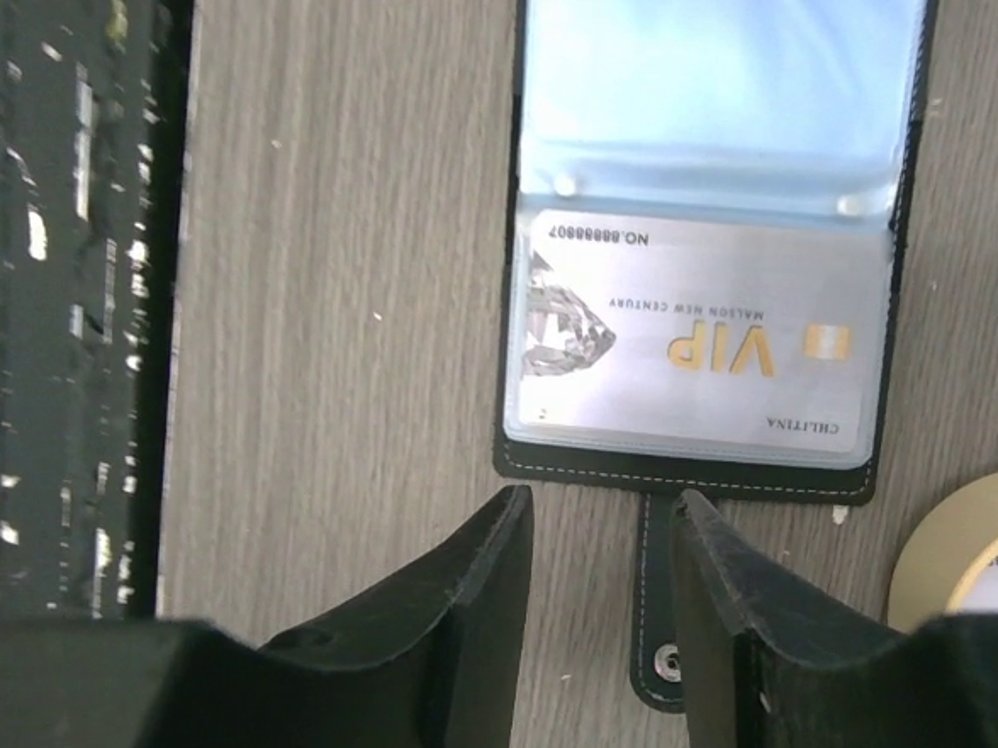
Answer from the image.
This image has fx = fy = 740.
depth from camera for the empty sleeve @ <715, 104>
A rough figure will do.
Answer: About 18 centimeters.
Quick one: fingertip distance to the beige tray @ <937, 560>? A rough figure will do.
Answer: About 8 centimeters.
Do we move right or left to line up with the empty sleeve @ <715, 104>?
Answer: Right.
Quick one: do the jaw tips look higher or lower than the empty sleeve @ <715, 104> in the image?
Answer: Lower.
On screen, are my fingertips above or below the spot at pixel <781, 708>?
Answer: Above.
